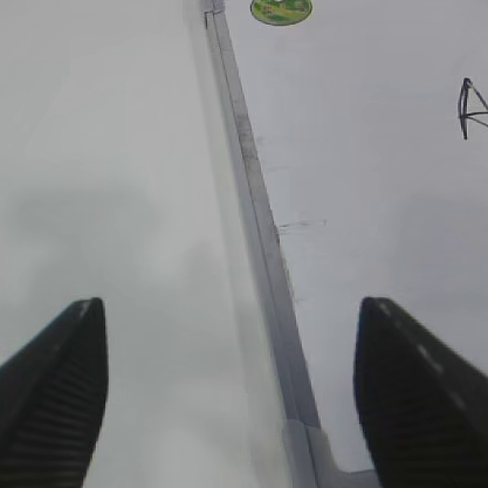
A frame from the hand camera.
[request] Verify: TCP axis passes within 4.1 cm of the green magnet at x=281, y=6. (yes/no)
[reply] No.
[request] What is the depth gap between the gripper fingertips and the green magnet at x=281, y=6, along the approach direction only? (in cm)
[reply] Along where the gripper points, the separation between its tips and the green magnet at x=281, y=6 is 44.4 cm.
